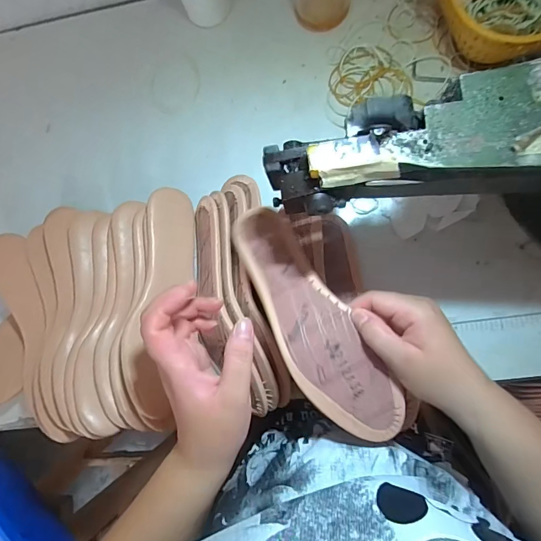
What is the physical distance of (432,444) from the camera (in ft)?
1.33

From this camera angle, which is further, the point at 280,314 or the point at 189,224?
the point at 189,224

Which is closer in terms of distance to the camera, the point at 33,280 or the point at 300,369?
the point at 300,369

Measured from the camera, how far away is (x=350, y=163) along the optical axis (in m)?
0.25

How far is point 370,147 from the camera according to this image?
0.813 feet

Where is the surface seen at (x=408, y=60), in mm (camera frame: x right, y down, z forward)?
(157, -238, 428)

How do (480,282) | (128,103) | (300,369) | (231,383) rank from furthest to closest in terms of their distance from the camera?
(128,103) > (480,282) > (300,369) > (231,383)

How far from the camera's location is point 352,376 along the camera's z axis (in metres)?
0.32

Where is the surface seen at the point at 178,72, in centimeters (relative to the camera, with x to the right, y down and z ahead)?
(-11.6, -24.8, 47.0)

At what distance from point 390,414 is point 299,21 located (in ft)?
1.46

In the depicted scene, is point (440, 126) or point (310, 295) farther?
point (310, 295)

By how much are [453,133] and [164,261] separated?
0.31 m

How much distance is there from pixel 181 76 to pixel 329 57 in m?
0.18

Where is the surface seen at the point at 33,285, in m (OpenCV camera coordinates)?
(-0.273, 0.018, 0.435)

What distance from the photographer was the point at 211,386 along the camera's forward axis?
0.926ft

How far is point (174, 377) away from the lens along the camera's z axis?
27.5cm

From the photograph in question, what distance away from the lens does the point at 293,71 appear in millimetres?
451

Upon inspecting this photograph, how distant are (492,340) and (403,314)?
6.26 inches

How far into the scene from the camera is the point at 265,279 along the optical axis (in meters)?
0.35

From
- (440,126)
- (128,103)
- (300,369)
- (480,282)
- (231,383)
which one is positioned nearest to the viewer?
(440,126)

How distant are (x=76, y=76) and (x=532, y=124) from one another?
512 mm

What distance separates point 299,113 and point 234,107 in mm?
82

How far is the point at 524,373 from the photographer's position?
1.296 ft
